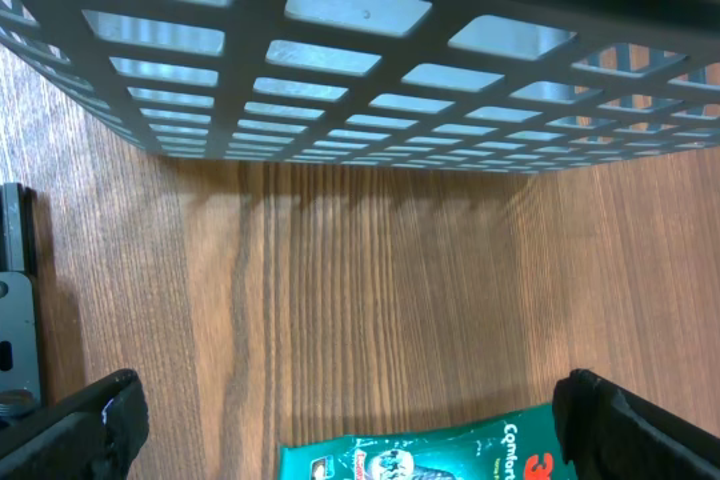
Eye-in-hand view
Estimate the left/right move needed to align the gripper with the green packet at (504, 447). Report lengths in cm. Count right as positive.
+12

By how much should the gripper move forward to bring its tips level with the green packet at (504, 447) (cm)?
17

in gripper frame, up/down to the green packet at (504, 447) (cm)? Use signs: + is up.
-23

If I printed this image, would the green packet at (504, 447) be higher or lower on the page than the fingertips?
lower

